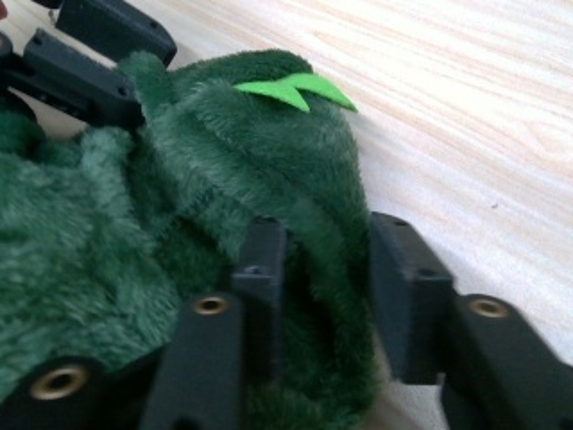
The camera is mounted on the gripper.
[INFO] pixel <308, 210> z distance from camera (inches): 3
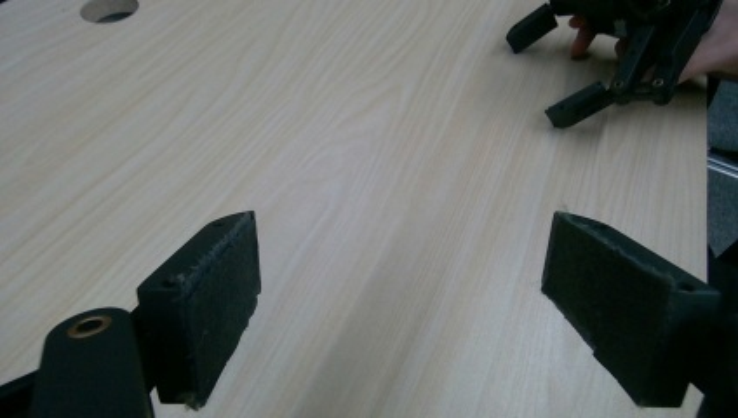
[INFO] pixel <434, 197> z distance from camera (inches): 10
